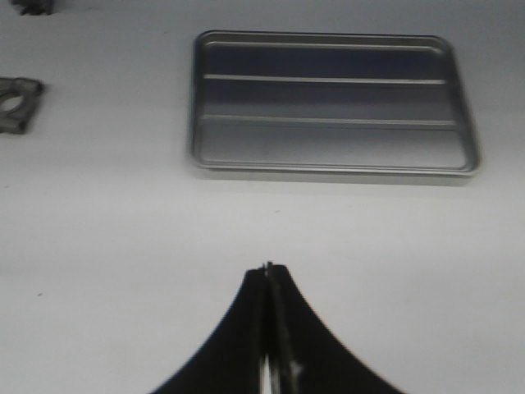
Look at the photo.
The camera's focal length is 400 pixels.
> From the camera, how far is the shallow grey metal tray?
Looks like 35.6 cm.
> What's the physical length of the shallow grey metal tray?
Roughly 23.4 cm at its longest.
